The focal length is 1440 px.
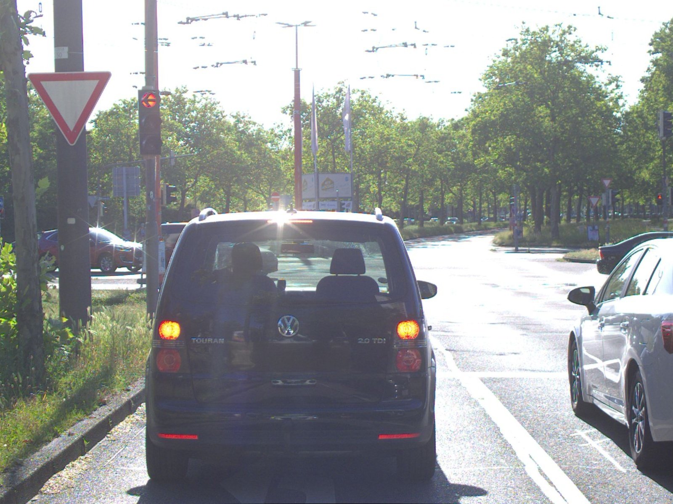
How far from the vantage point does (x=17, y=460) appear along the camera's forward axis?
8.52 metres

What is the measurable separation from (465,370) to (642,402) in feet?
20.3

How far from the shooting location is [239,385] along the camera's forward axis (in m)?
8.09

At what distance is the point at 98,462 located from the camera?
9417 mm

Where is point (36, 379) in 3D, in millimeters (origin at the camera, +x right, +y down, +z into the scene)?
(-2407, 1014, 11560)

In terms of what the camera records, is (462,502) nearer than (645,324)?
Yes

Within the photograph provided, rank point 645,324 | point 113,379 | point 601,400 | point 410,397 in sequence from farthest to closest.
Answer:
point 113,379, point 601,400, point 645,324, point 410,397

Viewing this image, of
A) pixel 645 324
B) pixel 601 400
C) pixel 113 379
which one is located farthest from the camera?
pixel 113 379

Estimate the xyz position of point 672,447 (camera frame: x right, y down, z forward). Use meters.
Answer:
(2.00, 1.15, 8.57)

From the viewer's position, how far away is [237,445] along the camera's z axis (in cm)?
795

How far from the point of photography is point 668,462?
8795 millimetres

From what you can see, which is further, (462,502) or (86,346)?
(86,346)

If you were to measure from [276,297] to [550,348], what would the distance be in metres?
9.43

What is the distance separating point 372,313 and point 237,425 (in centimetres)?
97

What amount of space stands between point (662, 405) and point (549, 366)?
763 cm

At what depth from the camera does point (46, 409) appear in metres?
10.6

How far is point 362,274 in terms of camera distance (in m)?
8.06

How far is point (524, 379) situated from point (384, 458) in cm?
638

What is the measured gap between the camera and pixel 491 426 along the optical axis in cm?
1119

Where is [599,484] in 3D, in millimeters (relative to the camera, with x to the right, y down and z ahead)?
(1567, 1383, 8611)

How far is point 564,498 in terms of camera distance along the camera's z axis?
321 inches

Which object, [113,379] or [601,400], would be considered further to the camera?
[113,379]

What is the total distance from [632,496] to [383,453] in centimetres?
150
